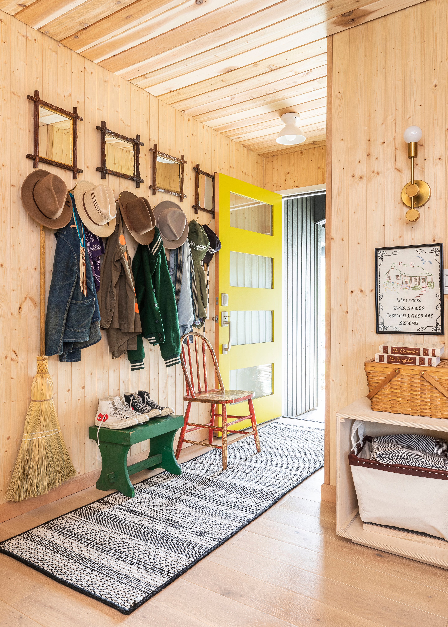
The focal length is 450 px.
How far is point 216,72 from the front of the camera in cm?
295

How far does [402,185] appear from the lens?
230cm

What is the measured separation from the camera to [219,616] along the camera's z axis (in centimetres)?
156

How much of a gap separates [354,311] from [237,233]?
5.69 feet

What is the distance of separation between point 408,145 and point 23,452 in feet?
8.17

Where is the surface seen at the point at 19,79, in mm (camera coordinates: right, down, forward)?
(-1083, -1240, 2383)

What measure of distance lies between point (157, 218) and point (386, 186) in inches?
60.7

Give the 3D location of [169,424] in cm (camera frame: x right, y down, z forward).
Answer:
(-34, 69, 281)

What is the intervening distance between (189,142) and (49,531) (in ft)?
9.46

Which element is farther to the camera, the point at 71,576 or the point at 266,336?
the point at 266,336

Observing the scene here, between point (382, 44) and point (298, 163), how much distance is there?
6.44ft

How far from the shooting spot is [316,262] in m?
5.47

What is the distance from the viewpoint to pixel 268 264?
4344 millimetres

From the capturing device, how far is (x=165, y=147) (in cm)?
336

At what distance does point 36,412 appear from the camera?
2.38 meters

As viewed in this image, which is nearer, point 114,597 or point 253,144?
point 114,597

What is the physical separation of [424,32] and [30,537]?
3102mm

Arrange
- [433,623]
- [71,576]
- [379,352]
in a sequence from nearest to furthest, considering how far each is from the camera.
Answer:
[433,623], [71,576], [379,352]

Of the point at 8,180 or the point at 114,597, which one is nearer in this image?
the point at 114,597

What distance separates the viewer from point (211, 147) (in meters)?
3.88

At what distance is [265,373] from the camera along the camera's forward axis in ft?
13.9

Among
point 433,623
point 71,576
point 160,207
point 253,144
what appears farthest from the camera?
point 253,144

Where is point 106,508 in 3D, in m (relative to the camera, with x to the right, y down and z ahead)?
(-0.63, 1.05, 2.42)
